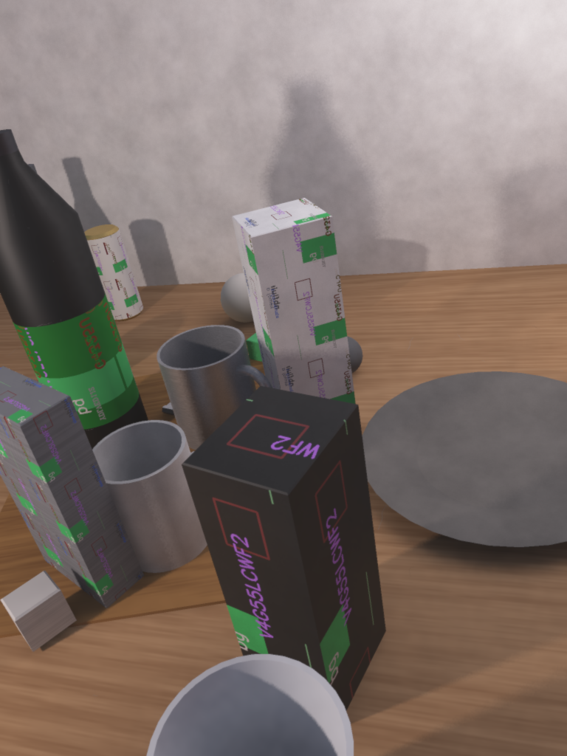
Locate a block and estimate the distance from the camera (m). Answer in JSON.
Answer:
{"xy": [38, 610], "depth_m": 0.438}

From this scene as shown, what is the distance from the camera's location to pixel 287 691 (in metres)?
0.295

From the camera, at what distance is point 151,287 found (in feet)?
3.370

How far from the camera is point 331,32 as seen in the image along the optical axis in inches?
30.14

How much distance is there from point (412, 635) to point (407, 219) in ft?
1.994

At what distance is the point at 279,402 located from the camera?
0.334 meters

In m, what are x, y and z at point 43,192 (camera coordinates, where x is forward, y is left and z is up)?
(0.526, 0.203, 0.157)

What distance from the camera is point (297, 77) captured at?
0.803m

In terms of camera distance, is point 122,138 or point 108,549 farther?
point 122,138

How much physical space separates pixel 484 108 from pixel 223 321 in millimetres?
431

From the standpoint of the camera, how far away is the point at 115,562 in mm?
465

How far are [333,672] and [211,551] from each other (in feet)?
0.326

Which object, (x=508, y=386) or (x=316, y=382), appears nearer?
(x=316, y=382)

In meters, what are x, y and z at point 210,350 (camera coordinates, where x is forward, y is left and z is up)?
(0.649, 0.077, 0.029)

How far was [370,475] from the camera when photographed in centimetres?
52.8

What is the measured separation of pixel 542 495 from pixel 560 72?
1.717 ft

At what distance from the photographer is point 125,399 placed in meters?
0.622

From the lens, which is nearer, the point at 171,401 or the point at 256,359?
the point at 171,401
